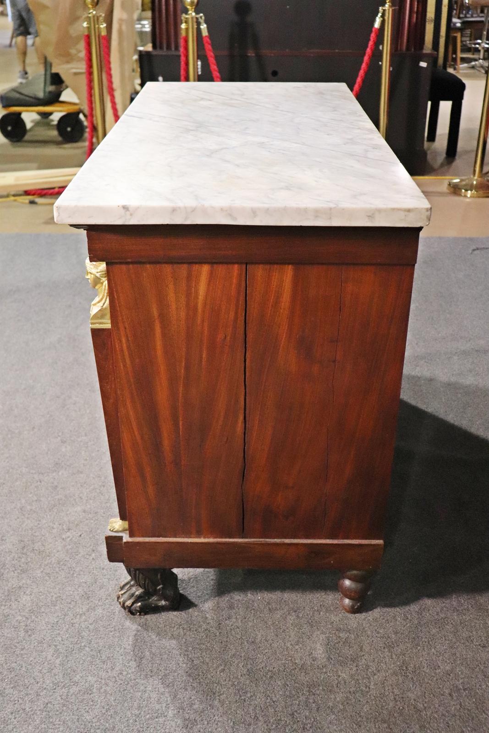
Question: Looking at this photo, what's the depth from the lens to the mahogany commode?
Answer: 2.53 m.

